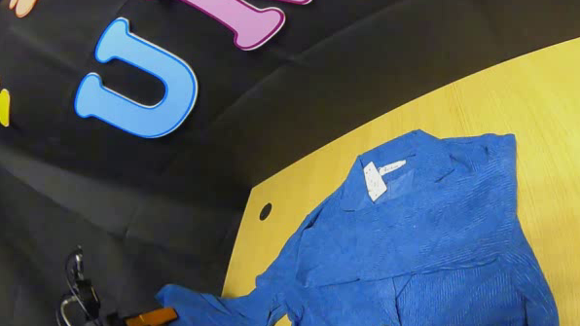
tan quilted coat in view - no
farther from camera (the blue button-front jacket @ [420, 302] vs pixel [388, 41]) - pixel [388, 41]
